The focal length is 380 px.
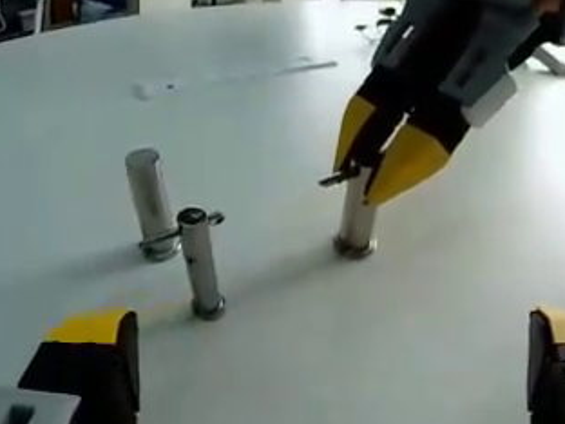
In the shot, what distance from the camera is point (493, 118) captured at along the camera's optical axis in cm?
41.6

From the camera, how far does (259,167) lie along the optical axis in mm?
310

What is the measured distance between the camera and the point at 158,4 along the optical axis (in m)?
2.429

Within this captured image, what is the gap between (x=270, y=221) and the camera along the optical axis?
0.847 ft

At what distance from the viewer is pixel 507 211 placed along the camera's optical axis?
269 millimetres

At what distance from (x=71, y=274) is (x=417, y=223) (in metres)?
0.232

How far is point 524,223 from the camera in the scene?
255 millimetres

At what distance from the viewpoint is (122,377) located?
3.24 inches

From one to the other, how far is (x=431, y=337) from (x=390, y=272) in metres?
0.051

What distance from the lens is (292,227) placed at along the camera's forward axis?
25.5cm

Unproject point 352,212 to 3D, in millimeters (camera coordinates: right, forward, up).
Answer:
(40, 219, -1)

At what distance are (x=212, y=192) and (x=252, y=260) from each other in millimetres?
74

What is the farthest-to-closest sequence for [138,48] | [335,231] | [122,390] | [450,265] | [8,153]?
[138,48]
[8,153]
[335,231]
[450,265]
[122,390]

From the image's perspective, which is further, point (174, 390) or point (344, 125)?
point (344, 125)

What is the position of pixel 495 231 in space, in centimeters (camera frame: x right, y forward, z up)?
(15.4, 25.1, -1.9)

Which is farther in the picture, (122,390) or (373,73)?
(373,73)

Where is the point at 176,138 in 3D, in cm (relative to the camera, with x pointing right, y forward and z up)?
(-10.0, 34.3, 6.5)

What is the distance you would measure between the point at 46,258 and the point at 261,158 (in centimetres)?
19.1

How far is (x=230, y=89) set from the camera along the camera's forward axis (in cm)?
44.4

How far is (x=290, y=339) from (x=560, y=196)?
0.904ft

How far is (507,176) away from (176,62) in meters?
0.475

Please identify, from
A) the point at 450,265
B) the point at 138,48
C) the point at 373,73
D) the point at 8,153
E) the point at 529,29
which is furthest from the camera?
the point at 138,48
